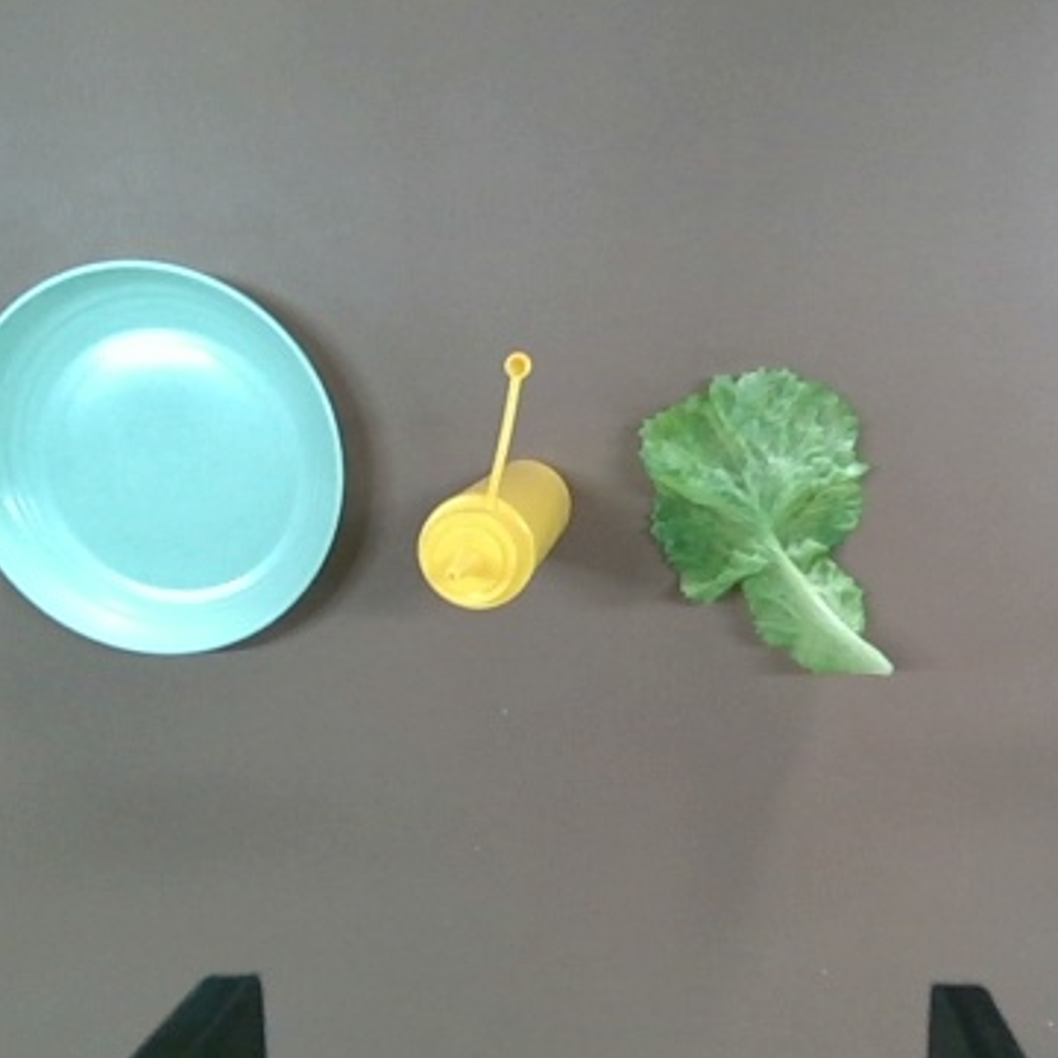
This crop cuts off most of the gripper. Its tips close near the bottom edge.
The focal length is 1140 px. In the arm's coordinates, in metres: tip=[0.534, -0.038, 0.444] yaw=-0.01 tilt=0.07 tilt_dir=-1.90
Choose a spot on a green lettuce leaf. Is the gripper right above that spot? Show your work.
Green lettuce leaf: pixel (751, 493)
Going straight down, the gripper lands at: (671, 553)
Gap right in the image ≈ 0.042 m
Gap up in the image ≈ 0.033 m
Image right, in the arm's axes = (cos(yaw), sin(yaw)) = (cos(-0.01), sin(-0.01)) = (1.000, -0.010)
Image up, in the arm's axes = (-sin(yaw), cos(yaw)) = (0.010, 1.000)
Move = gap right × image right + gap up × image up = 0.042 × (1.000, -0.010) + 0.033 × (0.010, 1.000) = (0.042, 0.033) m
Target = tip + move = (0.534, -0.038) + (0.042, 0.033) = (0.576, -0.005) m
Length of the move = √(0.042² + 0.033²) = 0.053 m
Lined up (within 0.02 m)? 0.053 ≥ 0.02, so no
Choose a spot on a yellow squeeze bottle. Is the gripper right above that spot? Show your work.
Yellow squeeze bottle: pixel (493, 537)
Going straight down, the gripper lands at: (671, 553)
Gap right in the image ≈ -0.067 m
Gap up in the image ≈ 0.029 m
Image right, in the arm's axes = (cos(yaw), sin(yaw)) = (cos(-0.01), sin(-0.01)) = (1.000, -0.010)
Image up, in the arm's axes = (-sin(yaw), cos(yaw)) = (0.010, 1.000)
Move = gap right × image right + gap up × image up = -0.067 × (1.000, -0.010) + 0.029 × (0.010, 1.000) = (-0.067, 0.030) m
Target = tip + move = (0.534, -0.038) + (-0.067, 0.030) = (0.467, -0.008) m
Length of the move = √((-0.067)² + 0.030²) = 0.073 m
Lined up (within 0.02 m)? 0.073 ≥ 0.02, so no
